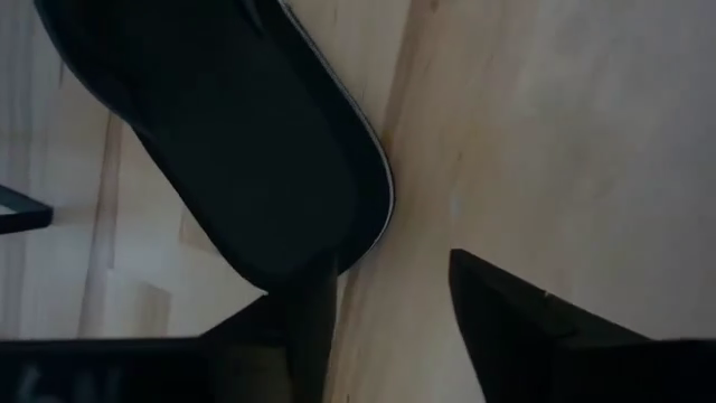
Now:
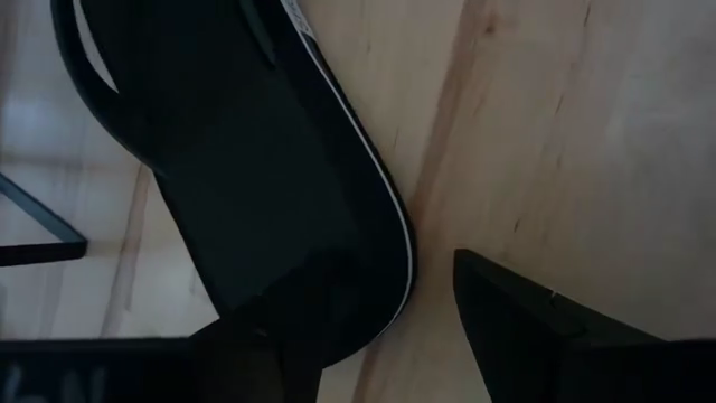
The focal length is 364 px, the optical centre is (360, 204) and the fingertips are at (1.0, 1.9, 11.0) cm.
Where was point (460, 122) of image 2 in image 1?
[415, 76]
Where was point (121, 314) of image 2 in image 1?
[105, 273]
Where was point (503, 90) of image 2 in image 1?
[446, 51]
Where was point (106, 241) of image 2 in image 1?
[76, 207]
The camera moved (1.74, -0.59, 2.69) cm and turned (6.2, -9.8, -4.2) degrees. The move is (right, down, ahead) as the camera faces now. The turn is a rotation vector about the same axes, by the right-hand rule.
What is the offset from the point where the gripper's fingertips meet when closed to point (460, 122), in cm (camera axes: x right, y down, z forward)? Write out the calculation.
Same point in image 1: (415, 76)
Lens distortion: small
With the camera's turn undone = (415, 76) rotated by (-6.2, 9.8, 4.2) degrees = (486, 121)
Disparity in x = 486 − 460 = 26 px
Pixels from centre = 486 − 360 = 126 px
Depth = (focal length × move right − pixels from centre × move ahead) ÷ disparity = (364 × 1.74 − 126 × 2.69) ÷ 26 = (633.36 − 338.94) ÷ 26 = 294.42 ÷ 26 = 11.3 cm
Right of the camera = (x − centre x) × depth ÷ focal length = (460 − 360) × 11.3 ÷ 364 = 3.1 cm
Down from the camera = (y − centre y) × depth ÷ focal length = (122 − 204) × 11.3 ÷ 364 = -2.5 cm
From the fingertips = (right, down, depth) − fingertips = (3.1, -2.5, 11.3) − (1.0, 1.9, 11.0) = (2.1, -4.4, 0.3) cm
Is that point where the fingertips would close? no
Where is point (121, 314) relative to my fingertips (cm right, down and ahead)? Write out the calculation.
Same point in image 1: (105, 273)
Lens distortion: small
With the camera's turn undone = (105, 273) rotated by (-6.2, 9.8, 4.2) degrees = (179, 290)
Disparity in x = 179 − 121 = 58 px
Pixels from centre = 179 − 360 = -181 px
Depth = (focal length × move right − pixels from centre × move ahead) ÷ disparity = (364 × 1.74 − (-181) × 2.69) ÷ 58 = (633.36 − (-486.89)) ÷ 58 = 1120.25 ÷ 58 = 19.3 cm
Right of the camera ≈ -12.9 cm
Down from the camera ≈ 5.9 cm
From the fingertips = (right, down, depth) − fingertips = (-12.9, 5.9, 19.3) − (1.0, 1.9, 11.0) = (-13.9, 4.0, 8.3) cm
Is that point where the fingertips would close? no
